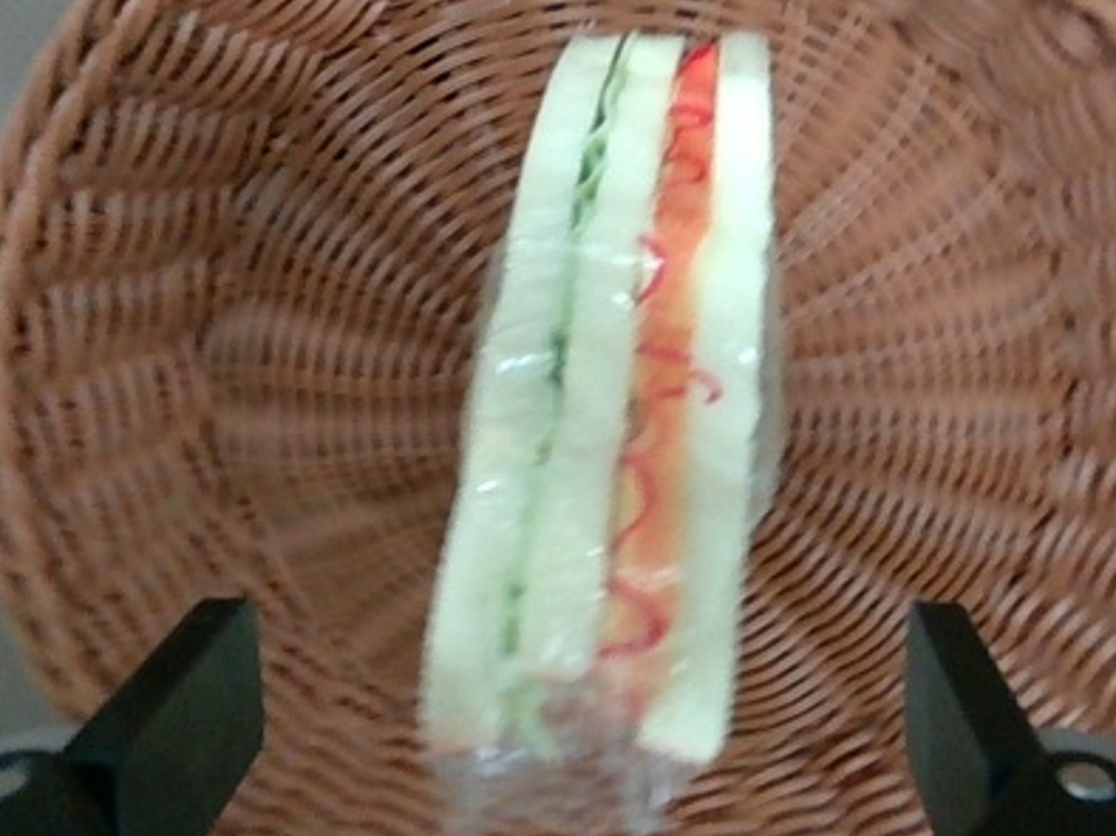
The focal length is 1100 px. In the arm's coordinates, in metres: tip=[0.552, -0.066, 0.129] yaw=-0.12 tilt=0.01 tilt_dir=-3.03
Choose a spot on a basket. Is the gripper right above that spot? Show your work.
Basket: at (1032, 199)
Going straight down, the gripper lands at: (596, 595)
Error right in the image ≈ 0.100 m
Error up in the image ≈ 0.048 m
Image right, in the arm's axes = (cos(yaw), sin(yaw)) = (cos(-0.12), sin(-0.12)) = (0.993, -0.120)
Image up, in the arm's axes = (-sin(yaw), cos(yaw)) = (0.120, 0.993)
Move = error right × image right + error up × image up = 0.100 × (0.993, -0.120) + 0.048 × (0.120, 0.993) = (0.105, 0.036) m
New position = tip + move = (0.552, -0.066) + (0.105, 0.036) = (0.657, -0.030) m
Distance to move = √(0.105² + 0.036²) = 0.111 m
Lined up (within 0.02 m)? 0.111 ≥ 0.02, so no
